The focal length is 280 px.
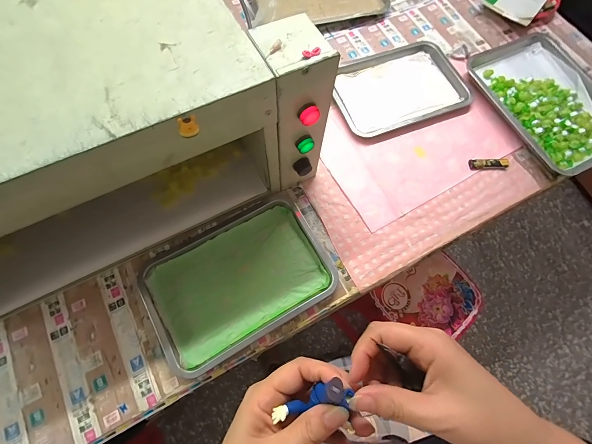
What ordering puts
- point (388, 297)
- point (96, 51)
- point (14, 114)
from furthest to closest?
point (388, 297), point (96, 51), point (14, 114)

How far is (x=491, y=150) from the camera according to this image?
0.608m

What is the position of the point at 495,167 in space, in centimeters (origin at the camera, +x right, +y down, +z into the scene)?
(42.3, -11.7, 59.2)

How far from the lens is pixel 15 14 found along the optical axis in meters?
0.324

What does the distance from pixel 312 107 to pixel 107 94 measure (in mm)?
232

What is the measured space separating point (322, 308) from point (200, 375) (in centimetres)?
22.7

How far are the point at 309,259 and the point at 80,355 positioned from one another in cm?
41.0

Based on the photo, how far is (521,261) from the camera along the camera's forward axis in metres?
1.257

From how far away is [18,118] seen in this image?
278mm

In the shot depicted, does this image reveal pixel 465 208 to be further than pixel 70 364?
Yes

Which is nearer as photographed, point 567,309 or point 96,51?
point 96,51

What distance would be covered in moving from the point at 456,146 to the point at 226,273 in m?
0.556

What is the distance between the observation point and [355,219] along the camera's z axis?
547mm

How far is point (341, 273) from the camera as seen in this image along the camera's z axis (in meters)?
0.515

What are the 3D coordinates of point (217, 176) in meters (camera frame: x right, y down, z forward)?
(-0.158, -0.092, 0.562)

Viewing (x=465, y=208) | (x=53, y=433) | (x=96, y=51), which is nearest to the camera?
(x=96, y=51)

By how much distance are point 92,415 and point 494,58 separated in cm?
109.2

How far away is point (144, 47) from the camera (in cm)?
31.2

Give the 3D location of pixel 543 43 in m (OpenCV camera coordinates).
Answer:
(0.606, -0.437, 0.682)

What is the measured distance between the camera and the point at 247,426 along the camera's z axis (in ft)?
0.608

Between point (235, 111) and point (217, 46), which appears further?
point (235, 111)

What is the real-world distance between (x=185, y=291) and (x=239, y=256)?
0.109m

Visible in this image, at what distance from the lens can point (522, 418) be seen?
0.550ft
